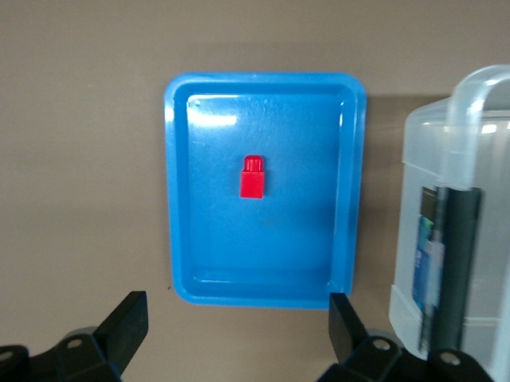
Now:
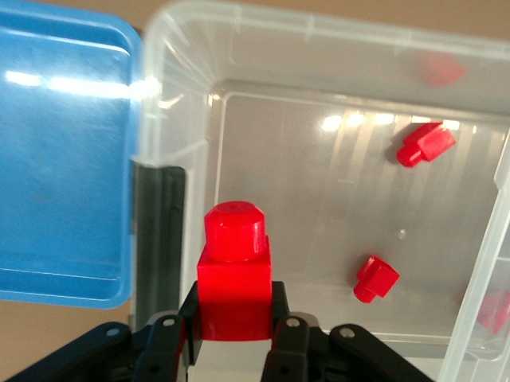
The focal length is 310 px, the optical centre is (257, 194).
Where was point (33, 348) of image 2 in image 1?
[254, 347]
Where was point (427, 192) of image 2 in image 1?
out of view
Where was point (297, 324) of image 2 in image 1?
on the gripper
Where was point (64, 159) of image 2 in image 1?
[288, 190]
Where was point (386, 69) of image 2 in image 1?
out of view
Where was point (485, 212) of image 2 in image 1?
out of view
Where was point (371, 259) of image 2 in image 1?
out of view
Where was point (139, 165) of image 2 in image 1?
[452, 192]
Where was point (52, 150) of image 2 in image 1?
[278, 183]
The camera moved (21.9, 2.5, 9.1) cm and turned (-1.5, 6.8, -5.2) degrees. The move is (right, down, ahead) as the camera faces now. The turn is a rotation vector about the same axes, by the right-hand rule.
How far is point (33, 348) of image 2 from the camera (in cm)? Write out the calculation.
Match in image 1: (254, 347)
Lens distortion: small
Corrected for the turn = (254, 347) rotated by (1.5, -6.8, 5.2) degrees = (204, 336)
Parallax in x = 204 - 33 = 171 px
Pixels from centre = 204 - 257 = -53 px
Depth = (focal length · move right - pixels from centre · move ahead) / parallax = (310 · 21.9 - (-53) · 9.1) / 171 = (6789 - (-482.3)) / 171 = 7271.3 / 171 = 42.5 cm
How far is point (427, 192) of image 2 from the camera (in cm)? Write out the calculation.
Match in image 1: out of view, so can't triangulate
Estimated depth ≈ 39.6 cm
